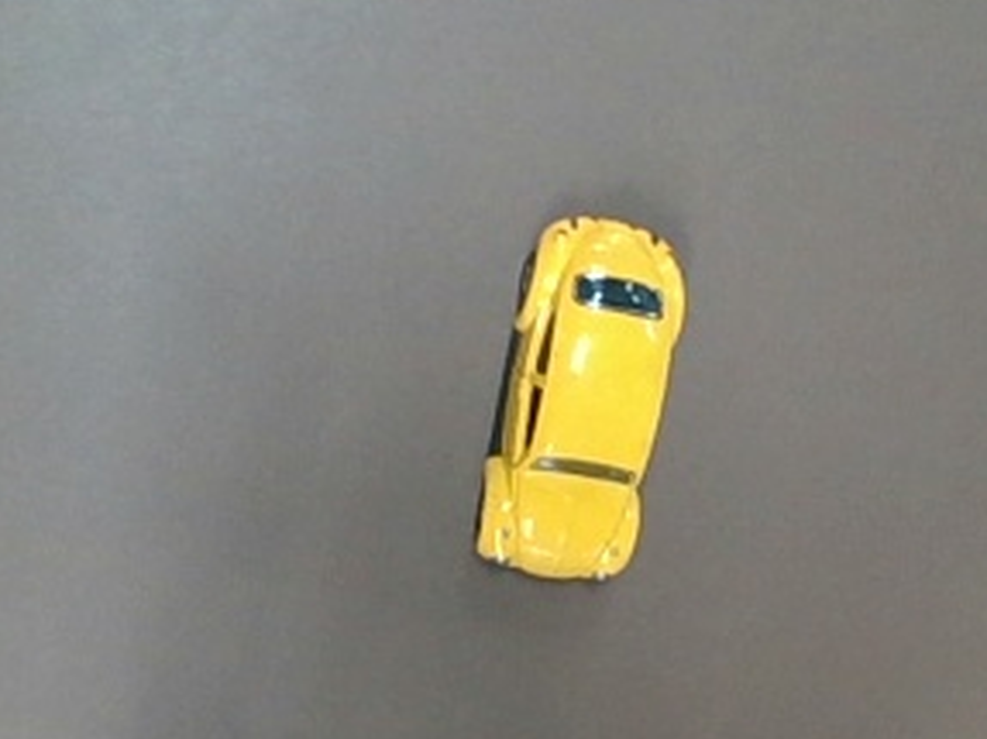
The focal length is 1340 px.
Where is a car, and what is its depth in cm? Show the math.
Pixel: (579, 396)
Edges: (545, 580), (619, 223)
Apparent span = sqrt((619 - 545)**2 + (580 - 223)**2) = 365 px
Physical span ~ 10.6 cm
Depth = focal length * physical span / apparent span = 1340 * 10.6 / 365 = 38.9 cm
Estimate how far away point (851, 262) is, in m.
0.41
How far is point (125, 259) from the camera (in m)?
0.37
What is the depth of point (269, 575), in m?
0.40
